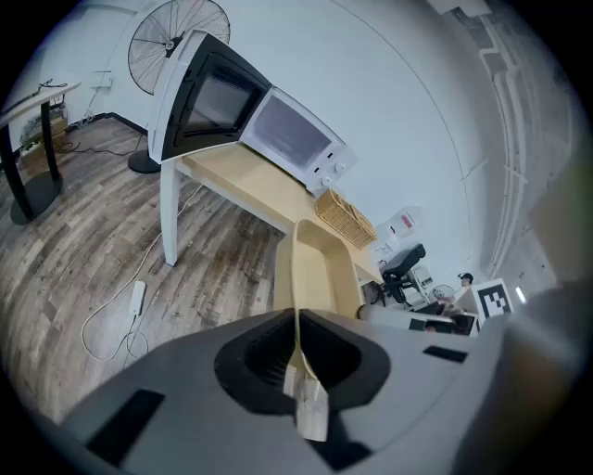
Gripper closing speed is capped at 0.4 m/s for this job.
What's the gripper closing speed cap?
The gripper closing speed is capped at 0.4 m/s.
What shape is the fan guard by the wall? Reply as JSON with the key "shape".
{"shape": "round"}
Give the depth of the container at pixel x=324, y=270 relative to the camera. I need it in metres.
I'd say 0.196 metres.
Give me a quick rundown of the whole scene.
A wide fisheye view of a white-walled room, with a gripper in the foreground and a light wood-topped table beyond it holding two microwave-like appliances and a basket. There's a large fan by the wall, another table at the left, and a cable on the floor. Toward the right, a person in a cap is in the background near an office chair.
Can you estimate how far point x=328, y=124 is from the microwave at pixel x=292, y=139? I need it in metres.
They're about 0.154 metres apart.
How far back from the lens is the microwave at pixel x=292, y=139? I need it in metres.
I'd estimate 0.500 metres.
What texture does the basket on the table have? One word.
Woven
